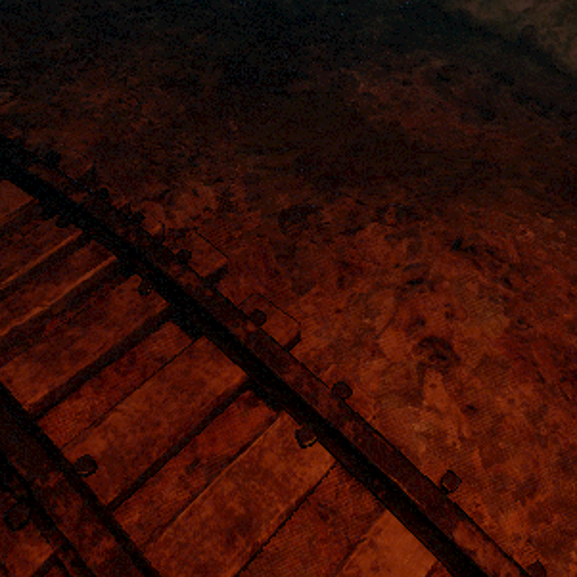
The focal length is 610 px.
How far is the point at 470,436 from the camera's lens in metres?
2.14

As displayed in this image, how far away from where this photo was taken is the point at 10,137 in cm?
292

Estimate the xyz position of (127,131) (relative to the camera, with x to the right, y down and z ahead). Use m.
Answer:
(-0.81, -0.82, 3.13)

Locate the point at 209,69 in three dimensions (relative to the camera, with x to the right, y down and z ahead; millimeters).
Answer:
(-463, -1303, 3509)

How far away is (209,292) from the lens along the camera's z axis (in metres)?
2.34

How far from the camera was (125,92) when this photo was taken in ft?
10.7

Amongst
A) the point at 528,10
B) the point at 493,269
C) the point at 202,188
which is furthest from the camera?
the point at 528,10

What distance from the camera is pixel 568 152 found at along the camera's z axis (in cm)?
311

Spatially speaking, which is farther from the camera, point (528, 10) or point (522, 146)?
point (528, 10)

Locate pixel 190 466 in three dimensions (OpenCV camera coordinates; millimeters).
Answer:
(-302, 546, 2191)

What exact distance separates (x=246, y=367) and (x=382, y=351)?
503 mm

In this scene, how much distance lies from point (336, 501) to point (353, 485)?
0.08 meters

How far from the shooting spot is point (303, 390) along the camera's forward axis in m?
2.14

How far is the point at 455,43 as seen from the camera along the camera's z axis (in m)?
3.90

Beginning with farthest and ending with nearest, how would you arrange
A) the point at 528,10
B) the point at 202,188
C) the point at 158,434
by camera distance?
the point at 528,10 > the point at 202,188 > the point at 158,434

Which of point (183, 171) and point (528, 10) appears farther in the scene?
point (528, 10)

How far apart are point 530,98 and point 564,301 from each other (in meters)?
1.66

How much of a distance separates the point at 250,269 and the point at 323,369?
2.08ft

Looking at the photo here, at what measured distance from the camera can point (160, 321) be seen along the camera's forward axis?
8.09ft

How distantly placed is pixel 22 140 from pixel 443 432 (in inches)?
90.3

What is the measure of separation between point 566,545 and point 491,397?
470mm

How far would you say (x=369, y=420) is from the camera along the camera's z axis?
2.19 metres
